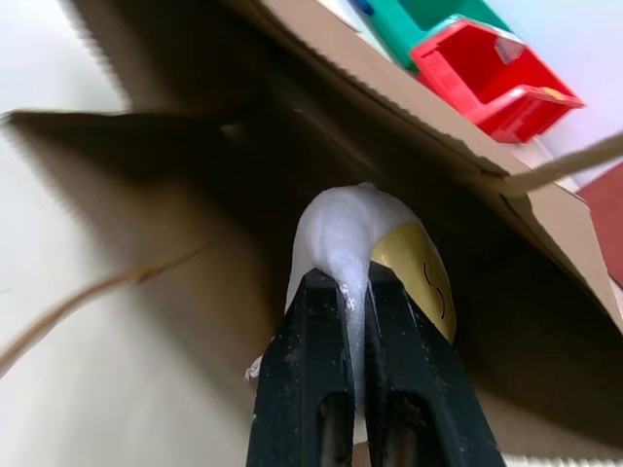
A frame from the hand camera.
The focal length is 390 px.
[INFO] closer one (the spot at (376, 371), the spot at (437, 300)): spot at (376, 371)
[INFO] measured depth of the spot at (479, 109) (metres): 0.34
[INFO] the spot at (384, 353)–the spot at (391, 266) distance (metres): 0.04
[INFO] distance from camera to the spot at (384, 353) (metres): 0.06
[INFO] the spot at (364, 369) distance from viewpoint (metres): 0.07
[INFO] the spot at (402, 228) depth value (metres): 0.11
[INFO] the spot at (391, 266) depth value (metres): 0.10
